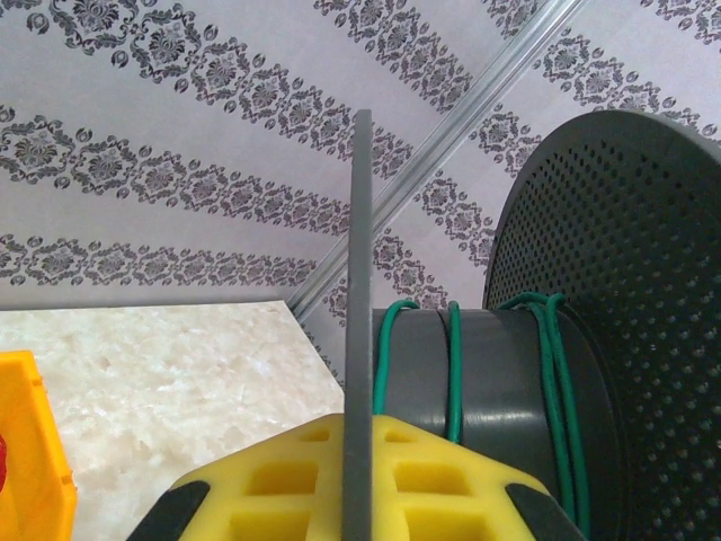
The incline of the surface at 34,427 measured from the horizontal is 86°.
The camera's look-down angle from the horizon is 22°.
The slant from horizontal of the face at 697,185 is 59°.
